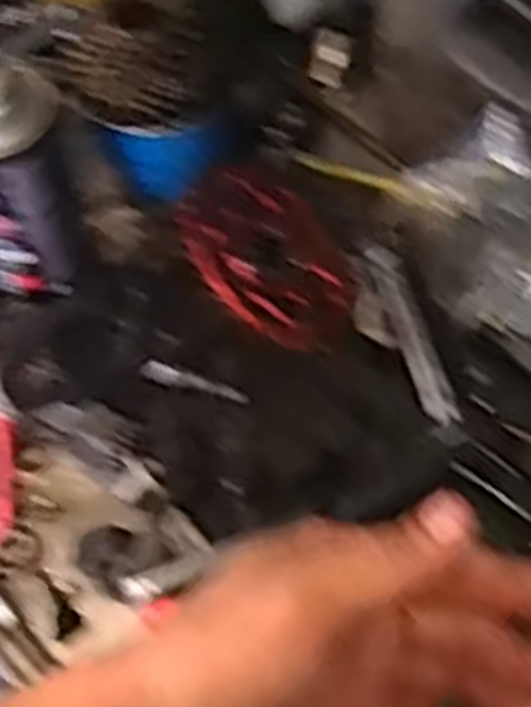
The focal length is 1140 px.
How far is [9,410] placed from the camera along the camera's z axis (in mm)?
548

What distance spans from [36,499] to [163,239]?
0.517ft

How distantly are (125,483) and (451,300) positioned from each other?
20.2cm

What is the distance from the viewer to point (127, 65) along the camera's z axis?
2.024ft

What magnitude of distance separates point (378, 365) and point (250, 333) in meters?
0.07

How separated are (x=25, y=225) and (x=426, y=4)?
23.7 cm

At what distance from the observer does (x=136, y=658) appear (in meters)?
0.39

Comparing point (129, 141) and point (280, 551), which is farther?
point (129, 141)

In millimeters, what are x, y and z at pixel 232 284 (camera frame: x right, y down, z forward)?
(-18, -38, 621)

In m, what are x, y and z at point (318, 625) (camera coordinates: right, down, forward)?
(0.017, 0.085, 0.372)

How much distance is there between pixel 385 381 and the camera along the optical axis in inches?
24.14

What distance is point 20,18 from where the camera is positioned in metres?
0.66

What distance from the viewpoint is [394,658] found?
42.2 centimetres

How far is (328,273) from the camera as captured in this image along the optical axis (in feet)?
2.17

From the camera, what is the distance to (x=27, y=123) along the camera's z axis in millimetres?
547

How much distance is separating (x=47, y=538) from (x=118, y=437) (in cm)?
6.4

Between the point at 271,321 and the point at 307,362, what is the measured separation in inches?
1.16

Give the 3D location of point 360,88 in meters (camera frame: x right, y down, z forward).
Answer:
(0.062, -0.171, 0.725)

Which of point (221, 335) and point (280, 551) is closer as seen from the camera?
point (280, 551)

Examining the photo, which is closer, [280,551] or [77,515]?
[280,551]

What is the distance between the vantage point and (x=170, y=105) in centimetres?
61.9
